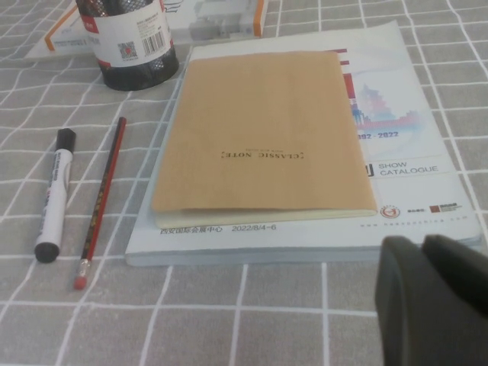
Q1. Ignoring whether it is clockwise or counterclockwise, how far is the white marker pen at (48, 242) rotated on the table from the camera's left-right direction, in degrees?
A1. 79

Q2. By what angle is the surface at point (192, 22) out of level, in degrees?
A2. 2

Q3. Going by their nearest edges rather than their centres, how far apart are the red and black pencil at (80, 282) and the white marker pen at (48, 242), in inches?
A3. 0.6

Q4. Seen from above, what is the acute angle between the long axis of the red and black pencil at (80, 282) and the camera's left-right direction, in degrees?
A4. 87

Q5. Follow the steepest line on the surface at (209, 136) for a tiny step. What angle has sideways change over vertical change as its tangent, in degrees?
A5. 87

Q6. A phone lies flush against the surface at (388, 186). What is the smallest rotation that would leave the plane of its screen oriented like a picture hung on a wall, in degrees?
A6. 90

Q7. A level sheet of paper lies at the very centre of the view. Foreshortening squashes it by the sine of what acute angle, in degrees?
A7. 41

